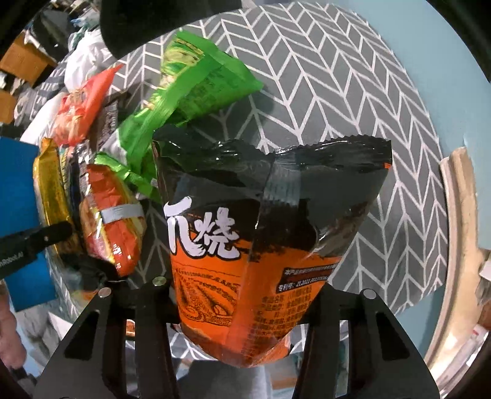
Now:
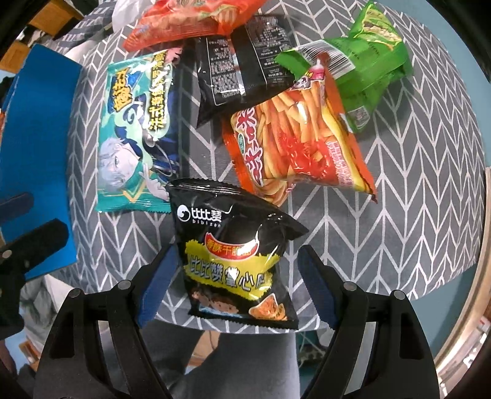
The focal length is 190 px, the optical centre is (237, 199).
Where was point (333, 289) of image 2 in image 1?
on the gripper
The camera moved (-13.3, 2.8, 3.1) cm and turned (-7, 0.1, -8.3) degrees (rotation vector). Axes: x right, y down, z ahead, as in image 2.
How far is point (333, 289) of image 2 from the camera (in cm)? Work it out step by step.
In image 1: it moves with the camera, so can't triangulate
Estimated depth ≈ 6.6 cm
